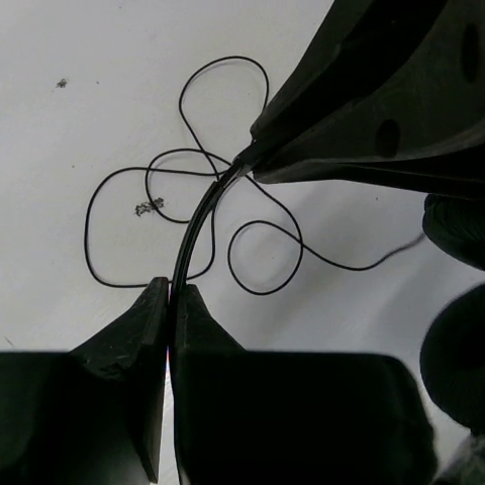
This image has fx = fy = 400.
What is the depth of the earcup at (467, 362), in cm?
16.5
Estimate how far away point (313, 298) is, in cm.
34.4
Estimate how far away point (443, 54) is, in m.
0.060
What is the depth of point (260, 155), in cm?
13.9
